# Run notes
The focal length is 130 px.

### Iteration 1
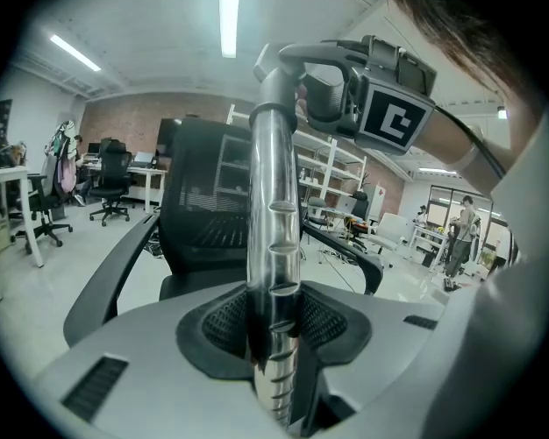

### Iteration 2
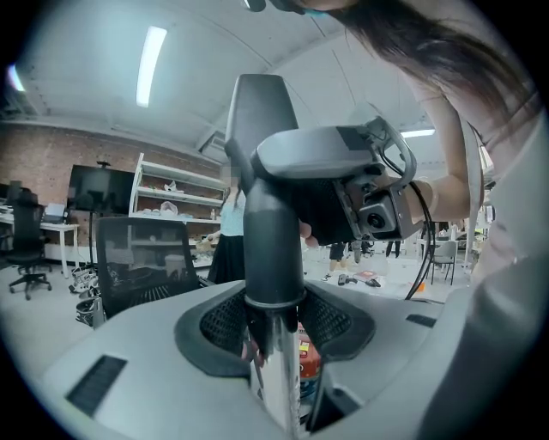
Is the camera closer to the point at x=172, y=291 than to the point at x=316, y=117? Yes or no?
yes

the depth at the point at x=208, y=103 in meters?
1.70 m

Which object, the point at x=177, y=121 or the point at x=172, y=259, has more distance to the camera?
the point at x=177, y=121

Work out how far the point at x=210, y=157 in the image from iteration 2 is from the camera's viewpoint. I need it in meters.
3.01 m

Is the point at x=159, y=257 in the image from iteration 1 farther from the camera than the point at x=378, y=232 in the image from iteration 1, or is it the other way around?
the point at x=378, y=232 in the image from iteration 1

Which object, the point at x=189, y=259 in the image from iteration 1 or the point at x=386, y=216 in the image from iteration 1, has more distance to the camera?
the point at x=386, y=216 in the image from iteration 1

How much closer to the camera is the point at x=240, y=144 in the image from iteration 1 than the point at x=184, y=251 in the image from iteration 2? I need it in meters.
0.21 m

